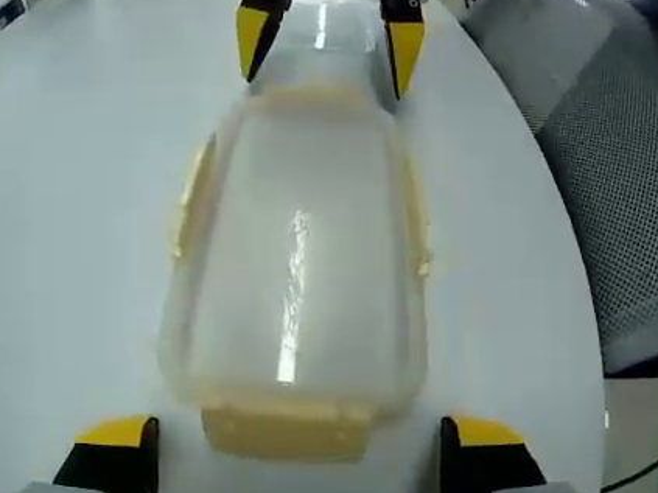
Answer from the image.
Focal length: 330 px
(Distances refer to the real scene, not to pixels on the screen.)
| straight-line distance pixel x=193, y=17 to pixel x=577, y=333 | 0.459 metres. |
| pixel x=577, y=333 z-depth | 0.146 metres. |
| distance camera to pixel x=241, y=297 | 0.141 metres. |
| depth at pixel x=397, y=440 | 0.117 metres. |
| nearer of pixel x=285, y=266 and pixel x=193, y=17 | Pixel x=285, y=266. |
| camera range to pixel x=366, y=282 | 0.150 metres. |
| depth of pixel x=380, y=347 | 0.136 metres. |
